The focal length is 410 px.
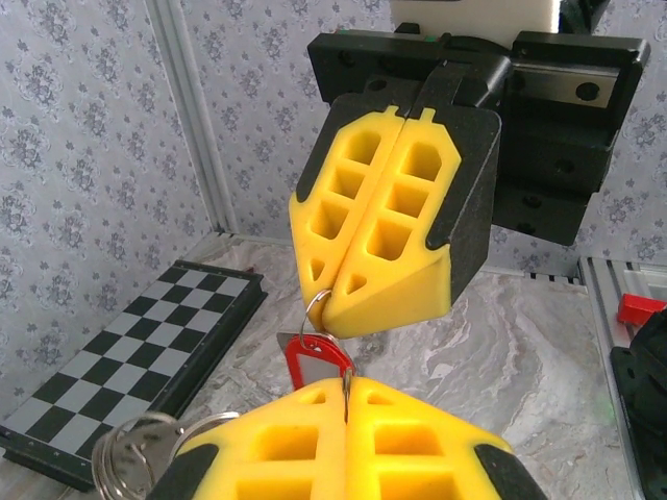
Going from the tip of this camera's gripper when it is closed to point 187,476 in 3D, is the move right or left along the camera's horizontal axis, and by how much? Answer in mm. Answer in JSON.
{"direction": "left", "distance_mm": 23}

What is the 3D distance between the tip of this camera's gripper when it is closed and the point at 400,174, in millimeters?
61

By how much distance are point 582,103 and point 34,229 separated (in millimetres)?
650

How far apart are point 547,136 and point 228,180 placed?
0.82 m

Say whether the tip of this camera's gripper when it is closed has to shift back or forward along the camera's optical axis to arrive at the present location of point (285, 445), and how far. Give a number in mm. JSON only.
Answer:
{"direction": "back", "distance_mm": 20}

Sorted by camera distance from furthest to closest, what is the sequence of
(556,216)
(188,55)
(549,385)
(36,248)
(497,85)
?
(188,55), (36,248), (549,385), (556,216), (497,85)

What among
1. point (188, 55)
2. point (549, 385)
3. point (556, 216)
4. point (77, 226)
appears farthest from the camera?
point (188, 55)

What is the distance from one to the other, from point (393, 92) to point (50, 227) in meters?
0.62

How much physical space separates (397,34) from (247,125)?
70.5 cm

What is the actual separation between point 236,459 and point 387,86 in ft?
0.36

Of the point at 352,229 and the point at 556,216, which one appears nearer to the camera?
the point at 352,229

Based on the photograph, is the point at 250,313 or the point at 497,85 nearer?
the point at 497,85

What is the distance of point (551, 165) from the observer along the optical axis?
0.431ft

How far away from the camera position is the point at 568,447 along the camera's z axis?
449 mm

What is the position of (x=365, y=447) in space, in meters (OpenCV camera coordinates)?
(0.004, 0.031, 0.064)

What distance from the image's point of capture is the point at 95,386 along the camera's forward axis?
519 mm

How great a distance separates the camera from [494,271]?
0.72 m

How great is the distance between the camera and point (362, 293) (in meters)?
0.11

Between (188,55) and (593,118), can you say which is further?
(188,55)

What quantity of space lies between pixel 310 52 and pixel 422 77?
44 mm

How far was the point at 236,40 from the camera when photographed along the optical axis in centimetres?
70.2

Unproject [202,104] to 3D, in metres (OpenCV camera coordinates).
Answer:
(-0.263, -0.282, 0.787)

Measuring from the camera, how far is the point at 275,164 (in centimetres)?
82.1

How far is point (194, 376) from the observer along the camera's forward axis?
0.54 meters

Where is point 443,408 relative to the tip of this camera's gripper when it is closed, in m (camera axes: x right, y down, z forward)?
(0.127, 0.159, 0.406)

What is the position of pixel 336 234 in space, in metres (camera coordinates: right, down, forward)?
(-0.001, -0.005, 0.127)

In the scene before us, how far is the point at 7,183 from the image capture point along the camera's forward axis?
1.684 feet
